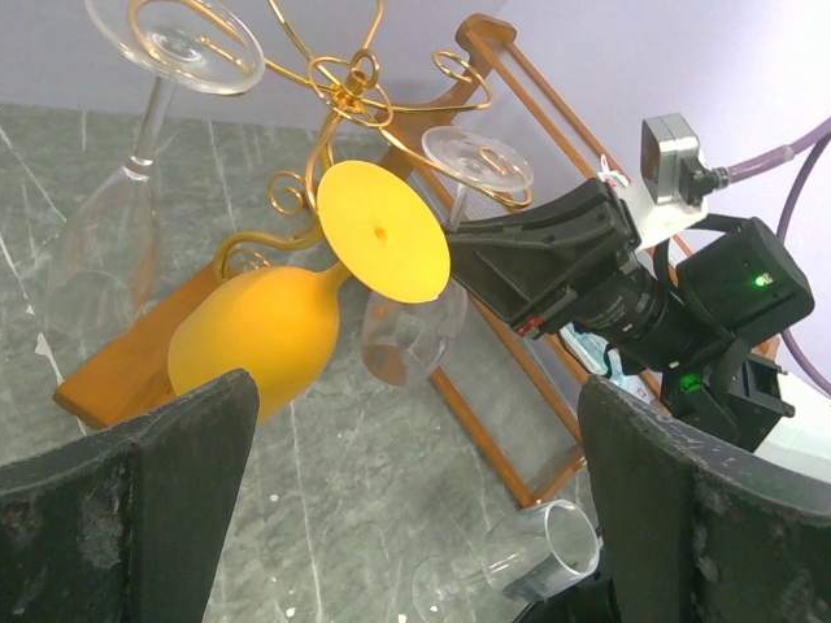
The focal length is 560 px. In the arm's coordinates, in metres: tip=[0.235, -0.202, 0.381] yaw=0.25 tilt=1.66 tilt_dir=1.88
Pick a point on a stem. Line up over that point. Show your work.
Stem: pixel (139, 161)
Going straight down, the gripper lands: below the picture
Error right in the picture: about -0.105 m
Error up in the picture: about 0.156 m
Picture right, in the arm's axes = (cos(yaw), sin(yaw)) = (cos(0.25), sin(0.25)) = (0.969, 0.247)
Picture up, in the arm's axes = (-sin(yaw), cos(yaw)) = (-0.247, 0.969)
Move = error right * picture right + error up * picture up = -0.105 * (0.969, 0.247) + 0.156 * (-0.247, 0.969) = (-0.140, 0.125) m
Target = tip + move = (0.235, -0.202) + (-0.140, 0.125) = (0.095, -0.077) m
Length of the move = sqrt((-0.140)^2 + 0.125^2) = 0.188 m
Lined up before moving (within 0.02 m)? 0.188 >= 0.02, so no
